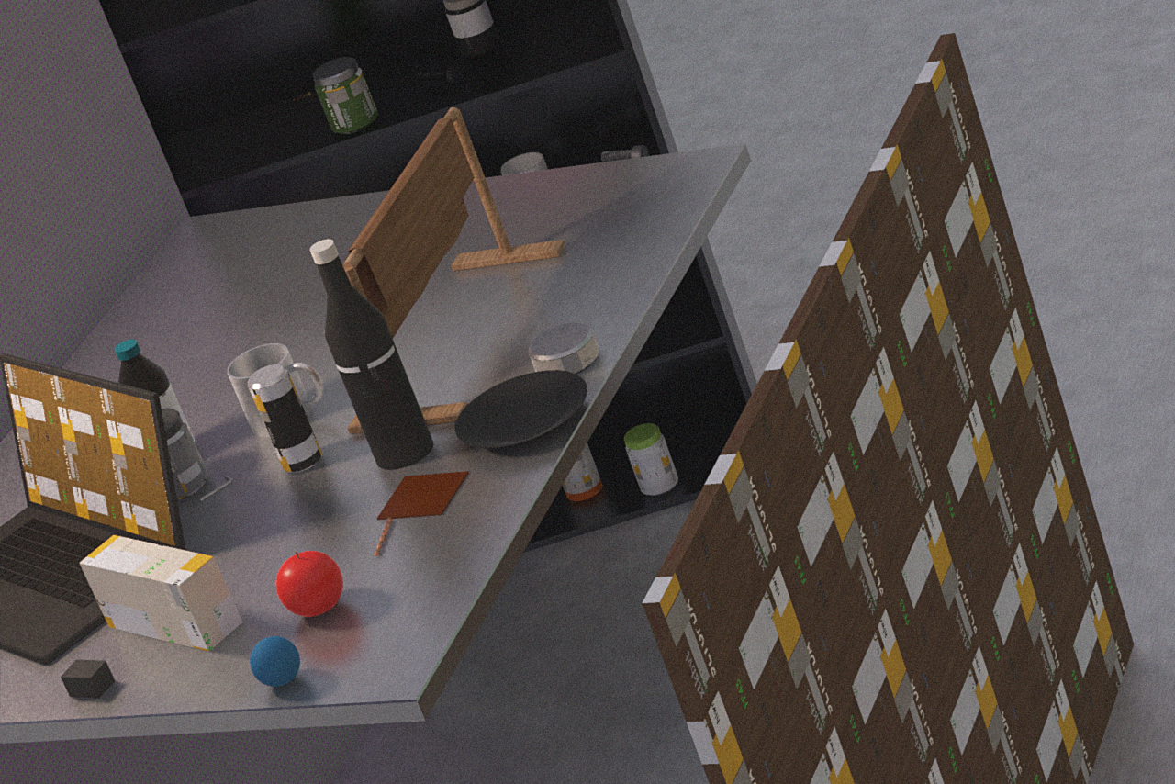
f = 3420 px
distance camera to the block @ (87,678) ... 4.0 metres
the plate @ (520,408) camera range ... 4.2 metres
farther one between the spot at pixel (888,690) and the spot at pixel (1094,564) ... The spot at pixel (1094,564)
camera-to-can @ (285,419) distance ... 4.3 metres
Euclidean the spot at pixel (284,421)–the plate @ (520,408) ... 0.3 metres
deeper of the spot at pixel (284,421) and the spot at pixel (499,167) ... The spot at pixel (499,167)
